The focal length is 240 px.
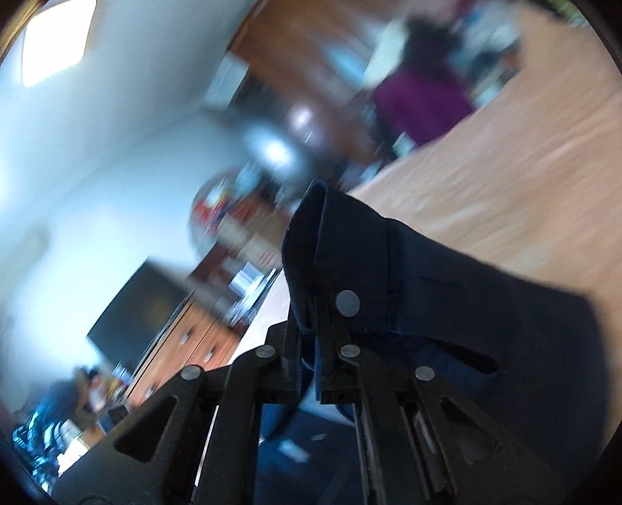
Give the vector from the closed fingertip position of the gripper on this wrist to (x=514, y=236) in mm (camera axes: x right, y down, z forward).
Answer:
(266, -54, 96)

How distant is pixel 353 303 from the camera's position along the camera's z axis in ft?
0.41

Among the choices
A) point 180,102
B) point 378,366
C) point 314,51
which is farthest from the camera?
point 180,102

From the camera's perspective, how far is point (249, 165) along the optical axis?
2291mm

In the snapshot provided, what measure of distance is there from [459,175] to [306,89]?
73.06 inches

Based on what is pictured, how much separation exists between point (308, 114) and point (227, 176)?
3.166 ft

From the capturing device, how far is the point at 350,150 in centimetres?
206.5

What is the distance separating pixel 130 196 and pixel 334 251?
6.996 ft

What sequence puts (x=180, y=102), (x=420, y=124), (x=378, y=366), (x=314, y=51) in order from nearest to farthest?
(x=378, y=366) < (x=420, y=124) < (x=314, y=51) < (x=180, y=102)

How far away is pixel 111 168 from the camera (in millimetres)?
1499

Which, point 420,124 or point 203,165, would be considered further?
point 203,165

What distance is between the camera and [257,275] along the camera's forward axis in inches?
77.44

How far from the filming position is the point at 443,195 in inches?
17.87

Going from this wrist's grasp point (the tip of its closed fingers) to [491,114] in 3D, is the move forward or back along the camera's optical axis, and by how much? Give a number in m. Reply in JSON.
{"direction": "forward", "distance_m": 0.335}

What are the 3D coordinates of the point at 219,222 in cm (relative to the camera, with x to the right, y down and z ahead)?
(-73.4, -22.7, 185.5)

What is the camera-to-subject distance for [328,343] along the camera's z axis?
85 millimetres

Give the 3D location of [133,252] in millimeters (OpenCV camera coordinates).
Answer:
(-1331, 20, 1456)

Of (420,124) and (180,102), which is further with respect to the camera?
(180,102)

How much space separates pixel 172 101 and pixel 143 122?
0.40 meters

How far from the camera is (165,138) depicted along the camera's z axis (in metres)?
1.93

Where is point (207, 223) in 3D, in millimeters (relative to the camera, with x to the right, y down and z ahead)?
(-853, -223, 1872)

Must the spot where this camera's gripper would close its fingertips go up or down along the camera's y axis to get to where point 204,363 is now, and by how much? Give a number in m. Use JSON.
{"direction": "down", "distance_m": 0.682}

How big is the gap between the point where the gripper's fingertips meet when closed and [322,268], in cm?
2.7

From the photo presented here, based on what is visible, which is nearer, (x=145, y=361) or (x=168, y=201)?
(x=145, y=361)

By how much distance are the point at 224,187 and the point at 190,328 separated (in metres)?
1.28

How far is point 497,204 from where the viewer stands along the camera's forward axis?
285 millimetres

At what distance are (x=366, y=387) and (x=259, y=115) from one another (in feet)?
10.24
